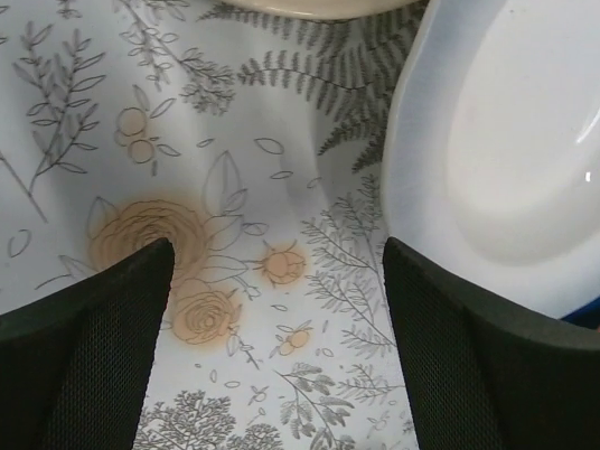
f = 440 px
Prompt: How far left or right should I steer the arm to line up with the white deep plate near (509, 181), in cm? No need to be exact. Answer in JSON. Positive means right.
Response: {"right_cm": 11}

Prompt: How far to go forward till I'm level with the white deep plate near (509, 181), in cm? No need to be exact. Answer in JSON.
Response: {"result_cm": 5}

